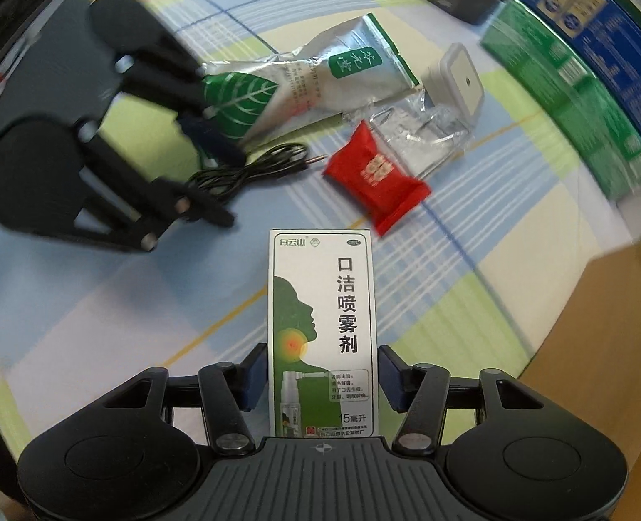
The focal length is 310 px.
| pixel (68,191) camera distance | 78 millimetres |
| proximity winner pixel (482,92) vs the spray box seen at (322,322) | the spray box seen at (322,322) |
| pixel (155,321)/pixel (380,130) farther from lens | pixel (380,130) |
